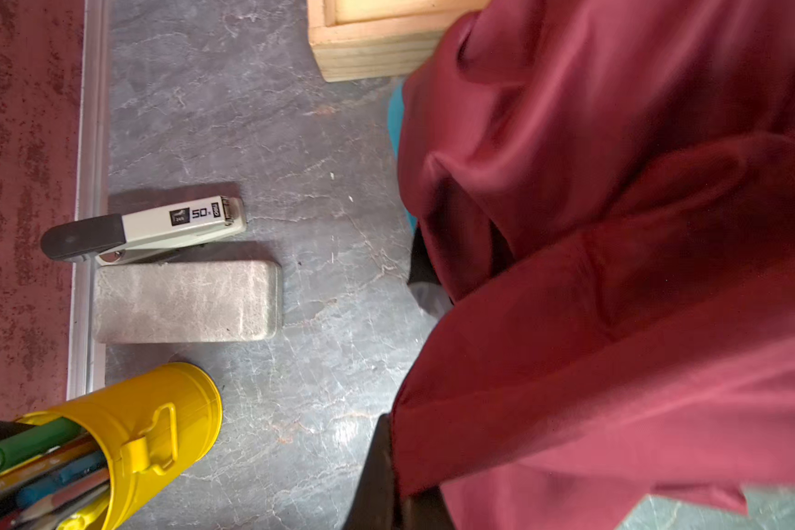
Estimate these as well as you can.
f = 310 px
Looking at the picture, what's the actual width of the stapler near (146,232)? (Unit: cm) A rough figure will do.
3 cm
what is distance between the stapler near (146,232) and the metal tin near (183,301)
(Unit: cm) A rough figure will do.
6 cm
